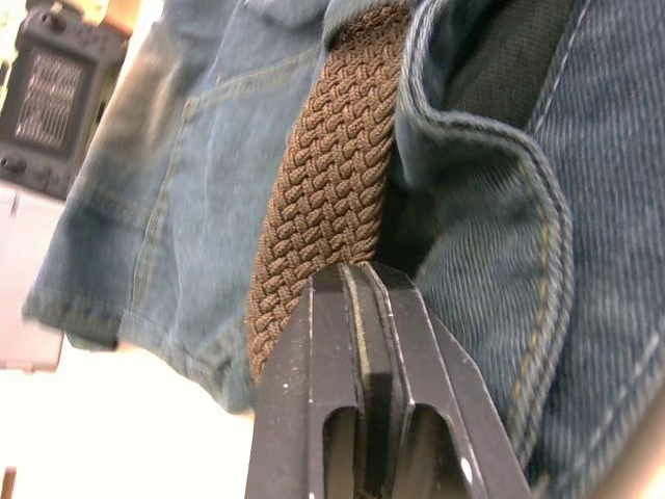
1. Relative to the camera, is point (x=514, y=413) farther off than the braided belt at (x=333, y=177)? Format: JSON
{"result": false}
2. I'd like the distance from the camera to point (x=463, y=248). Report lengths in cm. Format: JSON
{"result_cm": 8.7}
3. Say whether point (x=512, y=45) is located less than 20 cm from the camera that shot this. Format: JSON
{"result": true}
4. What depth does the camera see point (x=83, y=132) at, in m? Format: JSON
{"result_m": 0.520}
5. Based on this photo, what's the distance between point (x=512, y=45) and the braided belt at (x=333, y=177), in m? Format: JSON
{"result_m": 0.048}
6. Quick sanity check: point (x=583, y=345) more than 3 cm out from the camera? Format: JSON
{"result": true}
